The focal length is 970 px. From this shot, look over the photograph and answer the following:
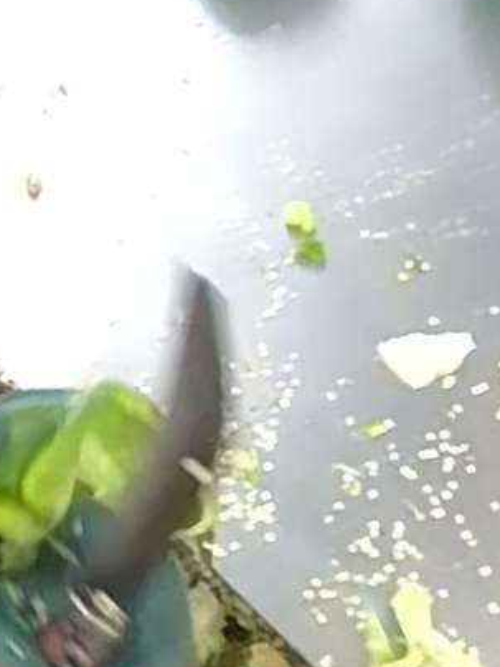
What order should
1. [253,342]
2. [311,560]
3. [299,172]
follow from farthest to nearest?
[299,172]
[253,342]
[311,560]

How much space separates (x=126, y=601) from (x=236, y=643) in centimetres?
41.4

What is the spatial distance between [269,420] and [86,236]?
5.57 inches

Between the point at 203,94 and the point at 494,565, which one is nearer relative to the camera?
the point at 494,565

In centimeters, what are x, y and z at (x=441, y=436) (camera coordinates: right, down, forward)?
(9.5, 5.3, 49.5)

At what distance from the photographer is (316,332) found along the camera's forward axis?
1.681 ft

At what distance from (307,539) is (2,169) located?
0.261 m

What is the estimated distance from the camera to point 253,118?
573 mm

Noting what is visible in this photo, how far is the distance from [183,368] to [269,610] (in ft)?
0.637

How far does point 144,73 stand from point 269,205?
11.1cm

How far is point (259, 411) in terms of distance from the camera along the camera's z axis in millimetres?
488

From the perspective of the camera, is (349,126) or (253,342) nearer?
(253,342)

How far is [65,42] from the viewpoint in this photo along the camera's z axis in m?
0.575

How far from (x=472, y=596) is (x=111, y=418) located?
0.223 metres

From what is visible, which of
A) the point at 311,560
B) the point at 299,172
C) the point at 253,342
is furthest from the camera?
the point at 299,172

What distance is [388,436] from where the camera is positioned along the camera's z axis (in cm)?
49.1

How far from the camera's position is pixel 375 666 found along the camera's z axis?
0.433m

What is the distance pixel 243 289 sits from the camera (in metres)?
0.516

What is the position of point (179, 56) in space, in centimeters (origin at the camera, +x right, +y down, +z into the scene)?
(-4.3, -16.1, 58.6)

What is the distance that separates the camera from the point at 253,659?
66.9 centimetres

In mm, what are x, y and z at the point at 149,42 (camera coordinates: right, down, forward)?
(-60, -170, 586)

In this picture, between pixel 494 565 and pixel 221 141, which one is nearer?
pixel 494 565

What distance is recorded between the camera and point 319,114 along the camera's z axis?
579mm
